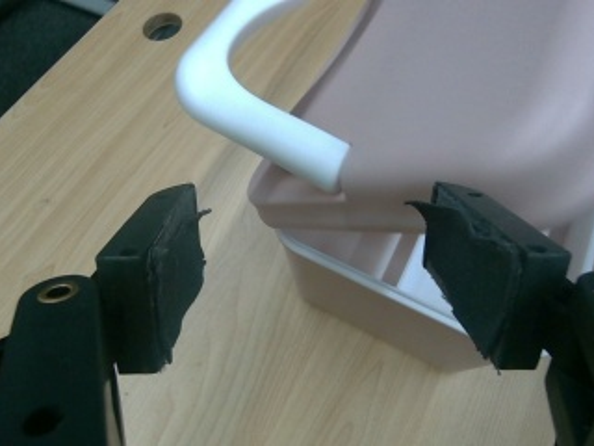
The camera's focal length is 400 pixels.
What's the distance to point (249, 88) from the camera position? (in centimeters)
Roughly 43.3 centimeters
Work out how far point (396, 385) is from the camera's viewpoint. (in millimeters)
Roughly 299 millimeters
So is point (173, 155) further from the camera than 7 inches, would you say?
Yes
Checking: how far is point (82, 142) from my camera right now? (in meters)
Roughly 0.415 meters
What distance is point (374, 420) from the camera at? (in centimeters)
Roughly 29.0 centimeters
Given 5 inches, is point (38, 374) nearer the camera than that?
Yes
